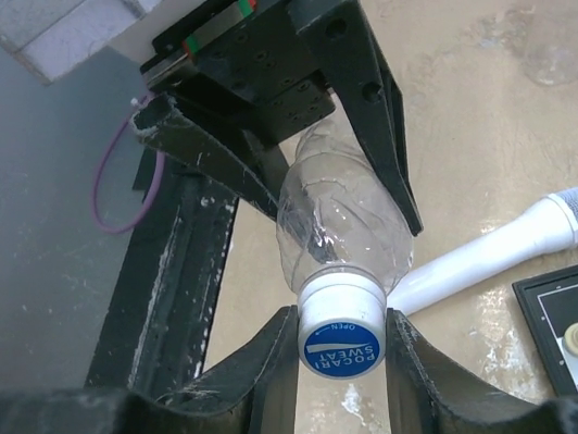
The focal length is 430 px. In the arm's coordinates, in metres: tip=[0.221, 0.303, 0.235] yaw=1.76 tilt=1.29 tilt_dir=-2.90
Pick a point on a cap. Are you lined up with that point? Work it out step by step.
Cap: pixel (342, 307)
Spot straight below the gripper: (343, 319)
Gap right in the picture ≈ 0.003 m
Gap up in the picture ≈ -0.002 m
Picture right, in the arm's axes = (cos(yaw), sin(yaw)) = (cos(1.76), sin(1.76)) = (-0.188, 0.982)
Picture up, in the arm's axes = (-sin(yaw), cos(yaw)) = (-0.982, -0.188)
Move = gap right × picture right + gap up × picture up = 0.003 × (-0.188, 0.982) + (-0.002) × (-0.982, -0.188) = (0.001, 0.003) m
New position = tip + move = (0.221, 0.303) + (0.001, 0.003) = (0.222, 0.306) m
Length of the move = √(0.001² + 0.003²) = 0.003 m
Lined up (within 0.02 m)? 0.003 < 0.02, so yes
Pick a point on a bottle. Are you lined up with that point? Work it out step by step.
Bottle: pixel (342, 231)
Spot straight below the gripper: (343, 319)
Gap right in the picture ≈ -0.001 m
Gap up in the picture ≈ 0.034 m
Picture right, in the arm's axes = (cos(yaw), sin(yaw)) = (cos(1.76), sin(1.76)) = (-0.188, 0.982)
Picture up, in the arm's axes = (-sin(yaw), cos(yaw)) = (-0.982, -0.188)
Move = gap right × picture right + gap up × picture up = -0.001 × (-0.188, 0.982) + 0.034 × (-0.982, -0.188) = (-0.033, -0.007) m
New position = tip + move = (0.221, 0.303) + (-0.033, -0.007) = (0.188, 0.296) m
Length of the move = √((-0.033)² + (-0.007)²) = 0.034 m
Lined up (within 0.02 m)? 0.034 ≥ 0.02, so no
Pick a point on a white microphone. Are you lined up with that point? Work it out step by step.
White microphone: pixel (564, 218)
Spot straight below the gripper: (343, 319)
Gap right in the picture ≈ 0.143 m
Gap up in the picture ≈ 0.124 m
Picture right, in the arm's axes = (cos(yaw), sin(yaw)) = (cos(1.76), sin(1.76)) = (-0.188, 0.982)
Picture up, in the arm's axes = (-sin(yaw), cos(yaw)) = (-0.982, -0.188)
Move = gap right × picture right + gap up × picture up = 0.143 × (-0.188, 0.982) + 0.124 × (-0.982, -0.188) = (-0.149, 0.117) m
New position = tip + move = (0.221, 0.303) + (-0.149, 0.117) = (0.072, 0.420) m
Length of the move = √((-0.149)² + 0.117²) = 0.189 m
Lined up (within 0.02 m)? 0.189 ≥ 0.02, so no
